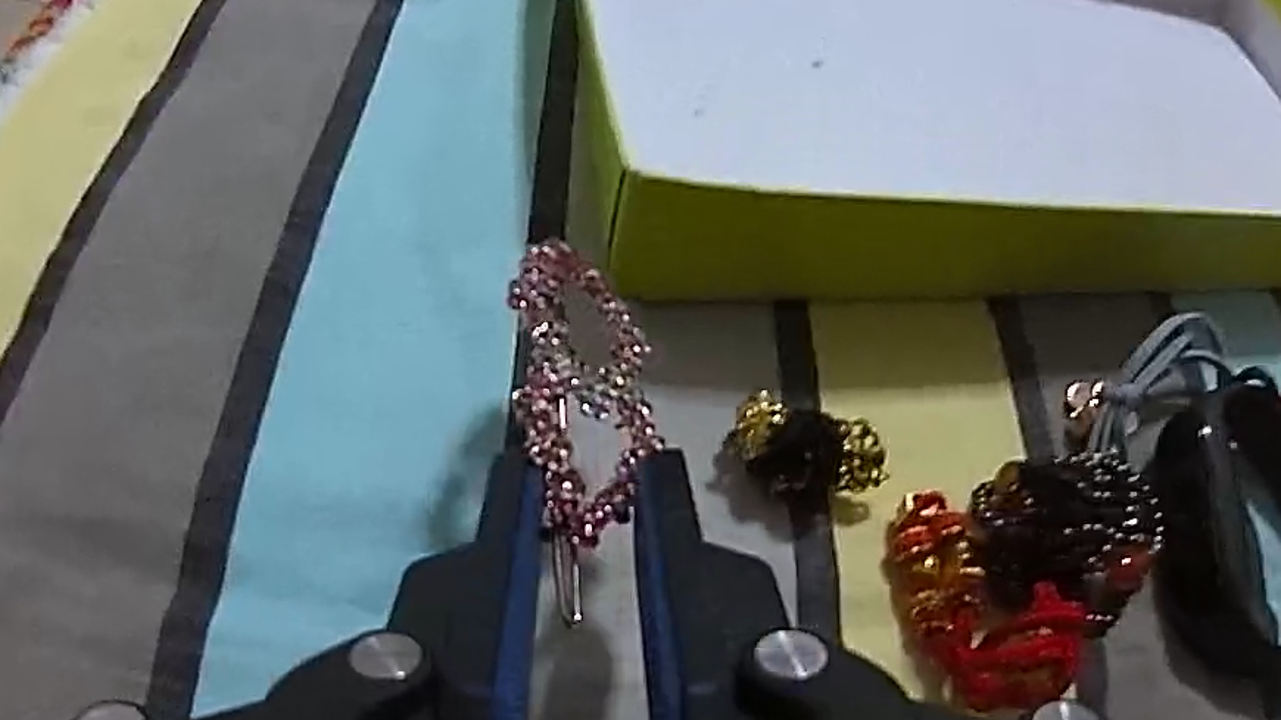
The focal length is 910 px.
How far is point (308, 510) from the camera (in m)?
0.14
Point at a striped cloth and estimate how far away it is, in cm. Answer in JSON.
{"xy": [173, 374], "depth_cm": 15.6}
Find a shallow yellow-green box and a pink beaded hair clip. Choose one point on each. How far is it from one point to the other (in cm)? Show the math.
Shallow yellow-green box: at (844, 75), depth ~ 23.4 cm
Pink beaded hair clip: at (558, 380), depth ~ 14.1 cm
Offset in the image plane ~ 10.0 cm
Depth offset = 23.4 - 14.1 = 9.3 cm
Straight-line distance = sqrt(offset in the image plane**2 + depth offset**2) = sqrt(10.0**2 + 9.3**2) = 13.7 cm
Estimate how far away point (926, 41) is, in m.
0.25
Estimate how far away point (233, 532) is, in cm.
13.8
